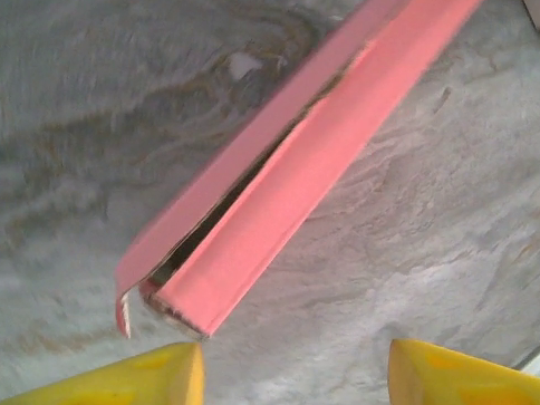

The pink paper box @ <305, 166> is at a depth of 14.4 centimeters.
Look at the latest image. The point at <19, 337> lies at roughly 26.7 centimeters from the camera.
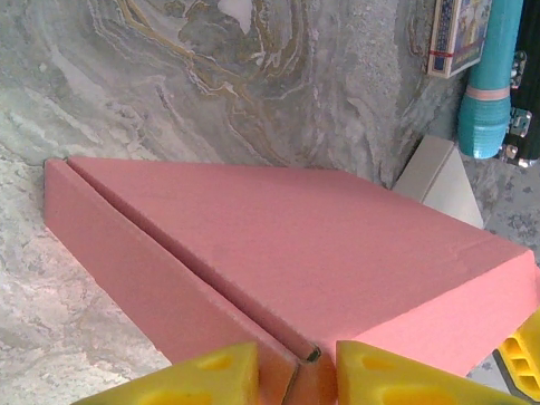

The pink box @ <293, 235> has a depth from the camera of 15.7 centimeters.
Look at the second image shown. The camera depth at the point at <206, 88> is 20.4 centimeters.
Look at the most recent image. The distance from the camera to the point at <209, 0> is 18.8 centimeters.
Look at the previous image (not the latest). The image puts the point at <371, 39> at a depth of 15.9 centimeters.
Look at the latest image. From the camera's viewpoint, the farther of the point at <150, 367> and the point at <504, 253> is the point at <150, 367>.
